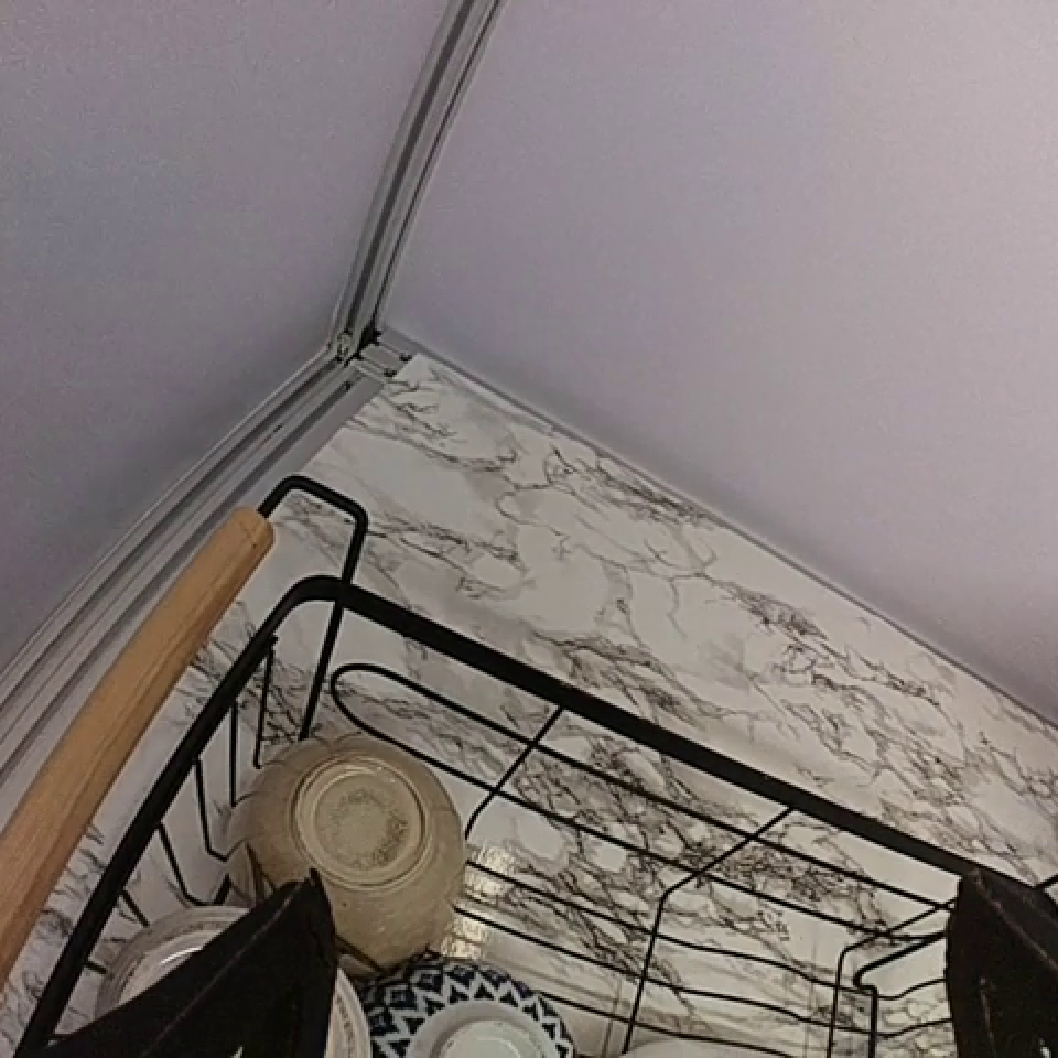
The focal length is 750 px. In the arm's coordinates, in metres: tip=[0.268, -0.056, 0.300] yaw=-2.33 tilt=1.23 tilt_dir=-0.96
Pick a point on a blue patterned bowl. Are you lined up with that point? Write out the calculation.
Blue patterned bowl: pixel (448, 1008)
Spot straight below the gripper: (364, 1028)
Gap right in the image: about 0.033 m
Gap up in the image: about 0.013 m
Image right, in the arm's axes = (cos(yaw), sin(yaw)) = (cos(-2.33), sin(-2.33)) = (-0.688, -0.725)
Image up, in the arm's axes = (-sin(yaw), cos(yaw)) = (0.725, -0.688)
Move = gap right * image right + gap up * image up = 0.033 * (-0.688, -0.725) + 0.013 * (0.725, -0.688) = (-0.013, -0.033) m
Goal = tip + move = (0.268, -0.056) + (-0.013, -0.033) = (0.255, -0.089) m
Length of the move = sqrt((-0.013)^2 + (-0.033)^2) = 0.035 m
Lined up (within 0.02 m)? 0.035 >= 0.02, so no
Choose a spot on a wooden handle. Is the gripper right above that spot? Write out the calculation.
Wooden handle: pixel (47, 849)
Spot straight below the gripper: (364, 1028)
Gap right in the image: about -0.106 m
Gap up in the image: about 0.012 m
Image right, in the arm's axes = (cos(yaw), sin(yaw)) = (cos(-2.33), sin(-2.33)) = (-0.688, -0.725)
Image up, in the arm's axes = (-sin(yaw), cos(yaw)) = (0.725, -0.688)
Move = gap right * image right + gap up * image up = -0.106 * (-0.688, -0.725) + 0.012 * (0.725, -0.688) = (0.082, 0.069) m
Goal = tip + move = (0.268, -0.056) + (0.082, 0.069) = (0.350, 0.013) m
Length of the move = sqrt(0.082^2 + 0.069^2) = 0.107 m
Lined up (within 0.02 m)? 0.107 >= 0.02, so no
